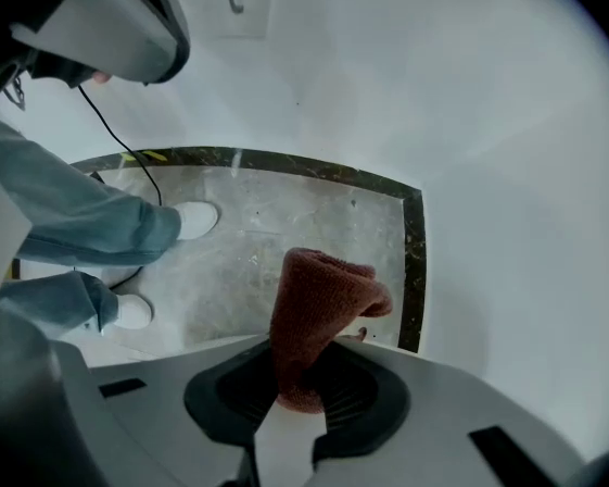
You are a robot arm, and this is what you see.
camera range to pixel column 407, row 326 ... 49.1 cm
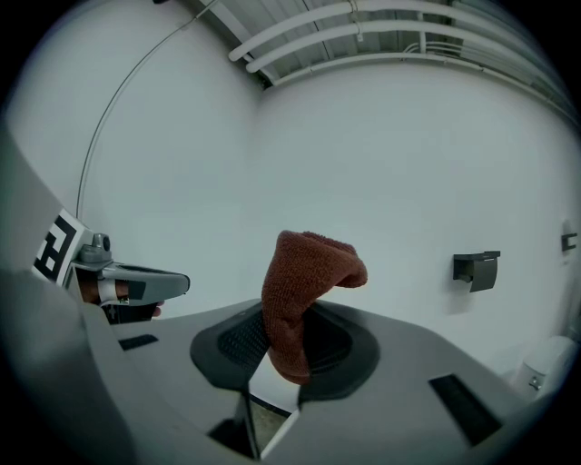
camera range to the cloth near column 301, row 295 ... 7.3 cm
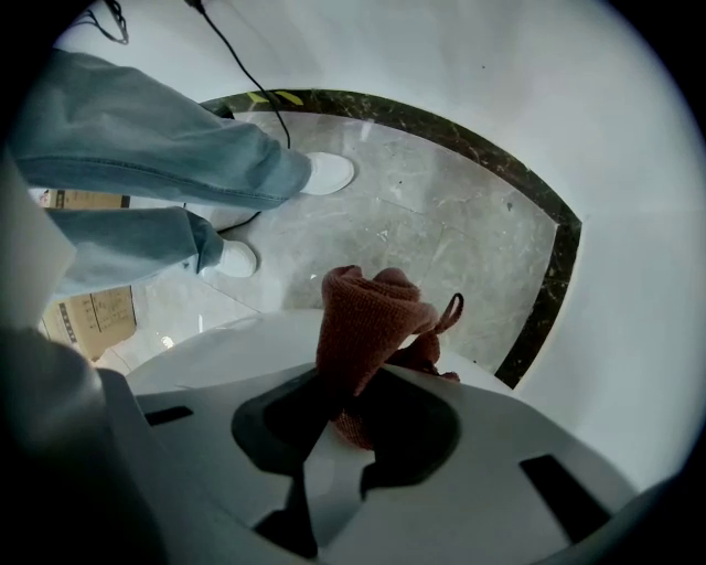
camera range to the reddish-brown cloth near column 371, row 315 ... 7.8 cm
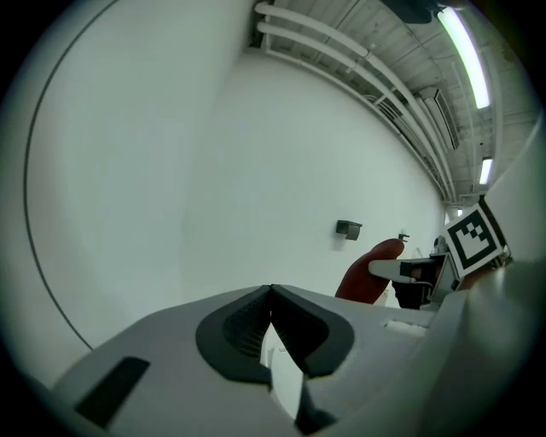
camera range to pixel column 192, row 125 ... 51.4 cm
